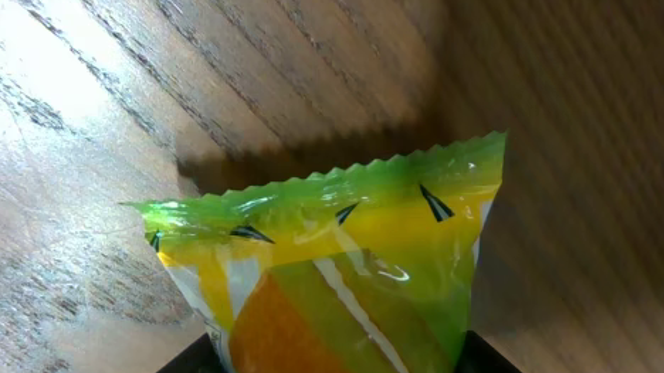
The Euclidean distance from the gripper fingertips to the yellow Apollo packet is 33 millimetres.
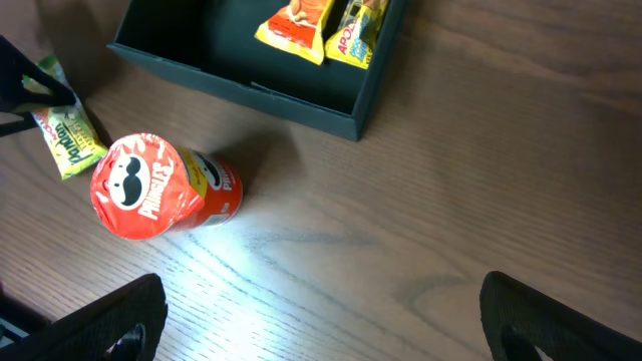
The Euclidean distance from the gripper fingertips to the yellow Apollo packet at pixel (351, 44) is 230 millimetres.
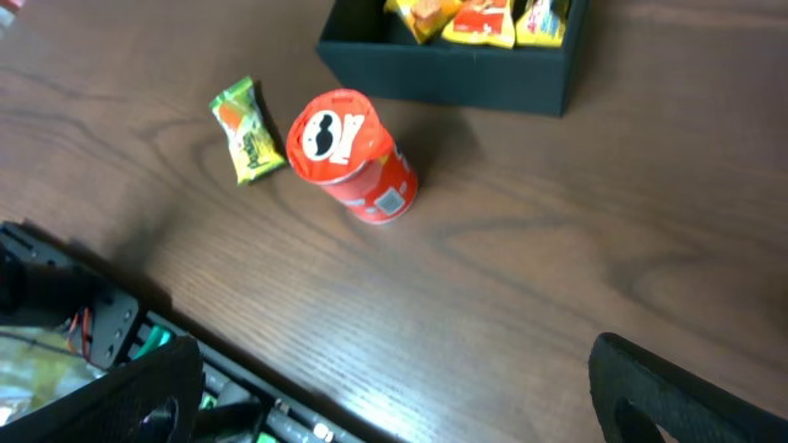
The Euclidean distance from the gripper fingertips to the yellow Apollo packet at pixel (543, 22) is 327 millimetres.
